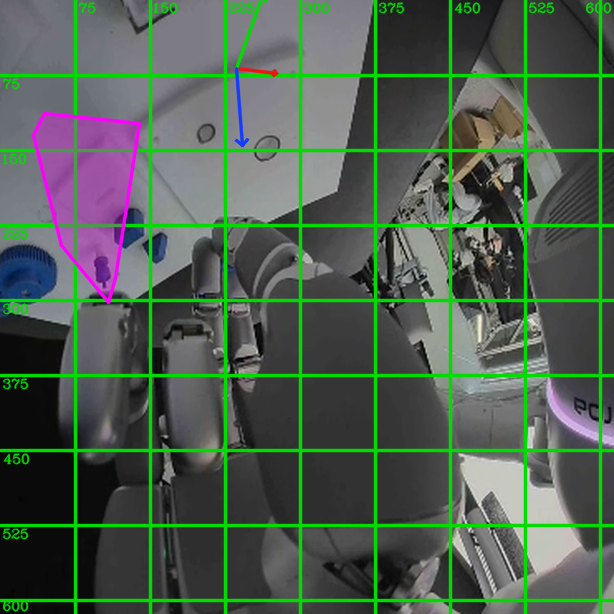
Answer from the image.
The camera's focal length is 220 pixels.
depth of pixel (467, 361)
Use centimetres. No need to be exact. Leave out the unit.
311
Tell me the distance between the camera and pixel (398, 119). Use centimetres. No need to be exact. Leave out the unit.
20
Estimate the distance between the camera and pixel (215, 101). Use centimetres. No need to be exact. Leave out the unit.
10
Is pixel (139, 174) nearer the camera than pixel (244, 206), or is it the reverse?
pixel (139, 174)
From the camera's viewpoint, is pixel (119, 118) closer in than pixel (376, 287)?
Yes.
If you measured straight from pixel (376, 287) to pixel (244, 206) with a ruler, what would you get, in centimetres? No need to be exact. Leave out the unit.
72
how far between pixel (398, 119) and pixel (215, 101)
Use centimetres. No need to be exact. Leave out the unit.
19
